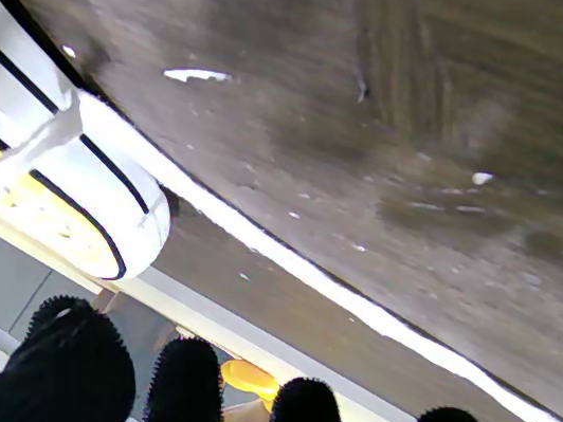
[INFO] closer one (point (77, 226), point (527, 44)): Point (527, 44)
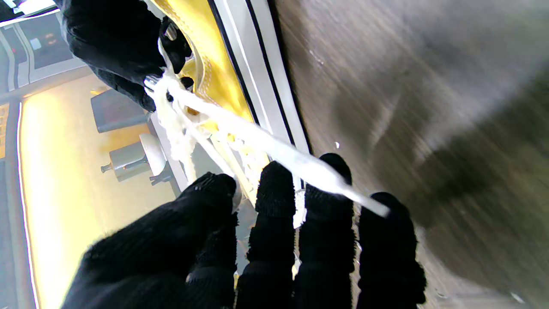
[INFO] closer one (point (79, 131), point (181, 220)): Point (181, 220)
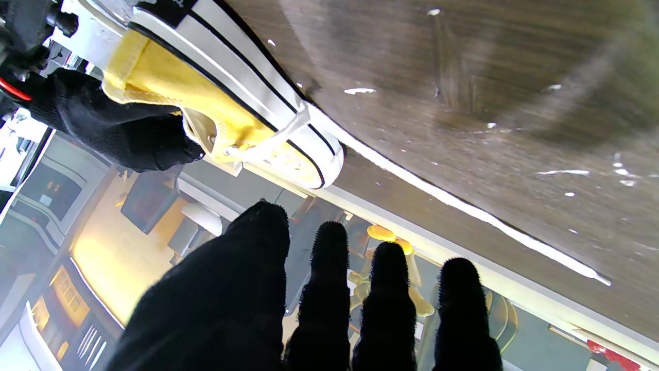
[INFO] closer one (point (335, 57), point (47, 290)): Point (335, 57)
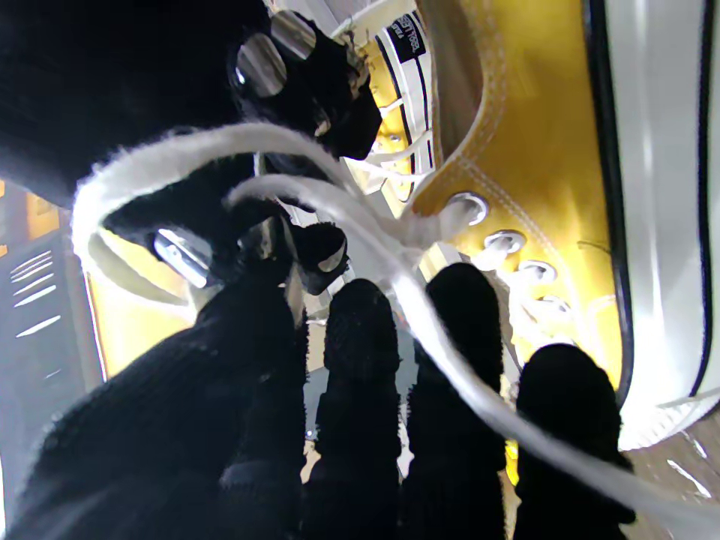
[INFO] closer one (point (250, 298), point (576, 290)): Point (250, 298)
